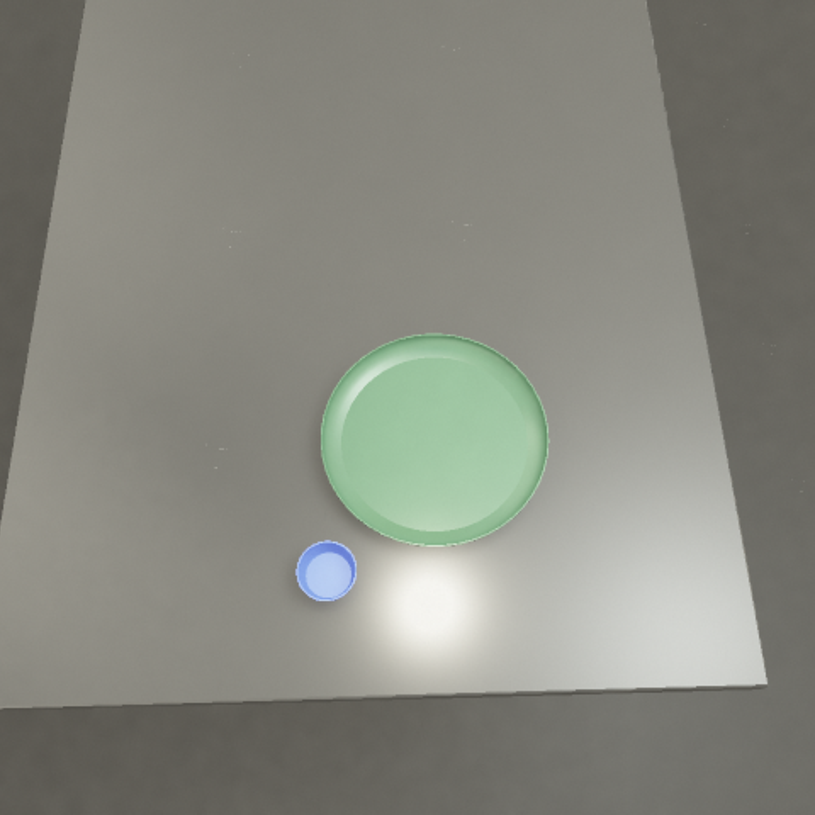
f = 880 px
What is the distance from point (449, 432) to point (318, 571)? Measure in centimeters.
about 19 cm
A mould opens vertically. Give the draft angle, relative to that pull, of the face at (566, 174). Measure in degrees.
about 90 deg
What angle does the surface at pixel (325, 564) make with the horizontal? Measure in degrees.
about 1 deg
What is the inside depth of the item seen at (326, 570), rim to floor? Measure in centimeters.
about 2 cm
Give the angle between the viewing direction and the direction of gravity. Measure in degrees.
about 23 deg
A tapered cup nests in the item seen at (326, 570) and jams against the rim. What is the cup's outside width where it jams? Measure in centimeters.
about 5 cm
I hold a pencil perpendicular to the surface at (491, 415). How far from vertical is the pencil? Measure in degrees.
about 0 deg
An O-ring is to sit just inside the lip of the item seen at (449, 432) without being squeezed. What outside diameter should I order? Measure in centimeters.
about 23 cm
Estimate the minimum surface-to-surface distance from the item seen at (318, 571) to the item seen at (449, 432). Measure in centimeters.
about 3 cm
